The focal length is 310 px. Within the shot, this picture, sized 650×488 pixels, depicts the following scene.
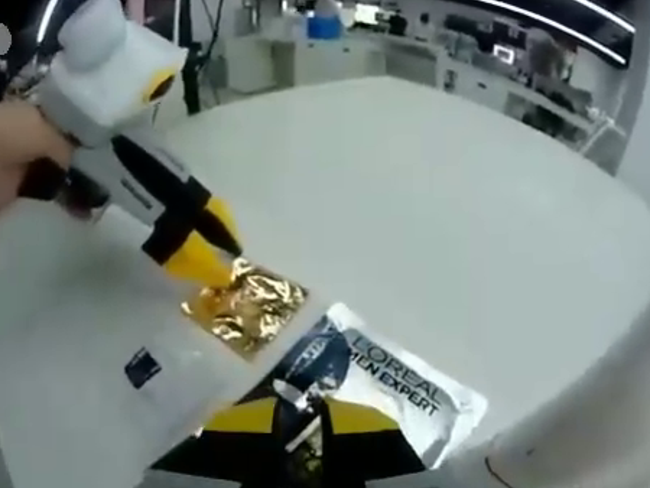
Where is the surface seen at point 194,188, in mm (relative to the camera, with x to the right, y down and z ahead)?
(-93, -41, 203)

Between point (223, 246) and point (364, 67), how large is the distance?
8.008 ft

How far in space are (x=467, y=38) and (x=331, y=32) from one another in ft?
7.039

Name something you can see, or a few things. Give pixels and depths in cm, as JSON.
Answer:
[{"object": "small dark tag", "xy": [142, 366], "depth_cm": 15.2}]

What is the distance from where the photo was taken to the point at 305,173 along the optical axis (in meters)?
0.338

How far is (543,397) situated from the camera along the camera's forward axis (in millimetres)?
150

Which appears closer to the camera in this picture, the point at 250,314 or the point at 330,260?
the point at 250,314

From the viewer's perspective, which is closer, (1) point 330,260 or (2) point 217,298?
(2) point 217,298

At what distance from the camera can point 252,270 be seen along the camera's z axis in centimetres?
22.1

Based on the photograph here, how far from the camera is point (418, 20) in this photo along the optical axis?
132.09 inches

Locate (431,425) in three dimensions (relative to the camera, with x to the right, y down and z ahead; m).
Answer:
(0.060, 0.096, 0.138)

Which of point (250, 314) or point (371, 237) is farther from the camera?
point (371, 237)

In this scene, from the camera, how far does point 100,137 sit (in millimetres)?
126

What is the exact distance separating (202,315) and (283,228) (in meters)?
0.105

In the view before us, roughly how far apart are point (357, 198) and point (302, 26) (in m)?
3.067

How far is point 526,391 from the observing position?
154 mm

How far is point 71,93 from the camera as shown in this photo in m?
0.103

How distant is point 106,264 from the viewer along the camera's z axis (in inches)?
8.44
